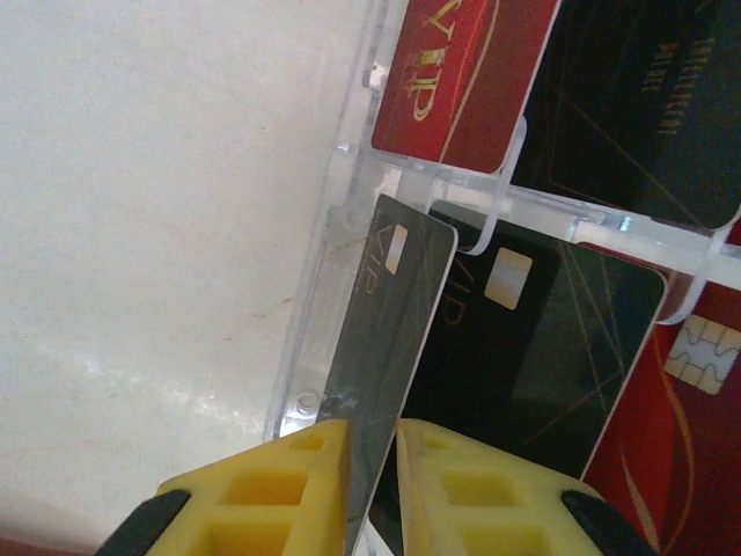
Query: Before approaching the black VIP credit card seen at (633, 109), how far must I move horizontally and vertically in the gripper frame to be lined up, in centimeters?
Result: 4.5 centimeters right, 6.3 centimeters up
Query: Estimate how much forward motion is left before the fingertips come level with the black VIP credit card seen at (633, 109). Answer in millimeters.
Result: 15 millimeters
